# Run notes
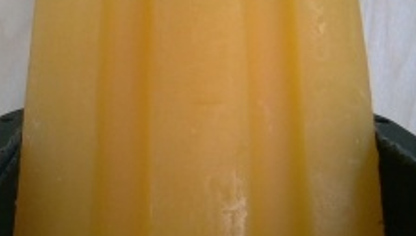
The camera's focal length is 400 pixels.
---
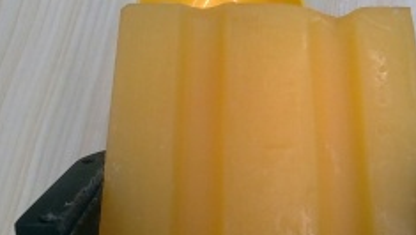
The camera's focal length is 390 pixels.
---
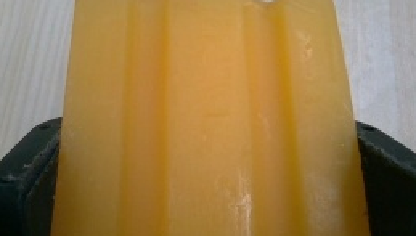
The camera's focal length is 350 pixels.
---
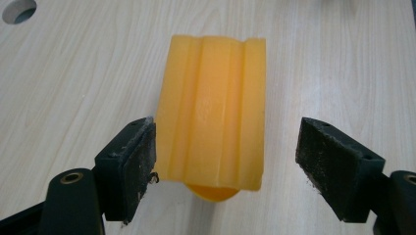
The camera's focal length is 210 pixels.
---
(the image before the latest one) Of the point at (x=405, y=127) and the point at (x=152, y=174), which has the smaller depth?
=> point at (x=152, y=174)
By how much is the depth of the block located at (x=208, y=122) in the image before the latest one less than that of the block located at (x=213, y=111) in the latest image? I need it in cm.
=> 5.8
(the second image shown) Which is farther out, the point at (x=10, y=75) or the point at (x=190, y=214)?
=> point at (x=10, y=75)
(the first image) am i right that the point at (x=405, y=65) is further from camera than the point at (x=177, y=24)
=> yep
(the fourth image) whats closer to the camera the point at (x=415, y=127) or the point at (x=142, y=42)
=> point at (x=415, y=127)
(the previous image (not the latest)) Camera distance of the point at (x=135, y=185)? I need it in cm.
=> 7.4
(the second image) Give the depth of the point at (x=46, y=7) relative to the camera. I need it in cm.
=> 25.6
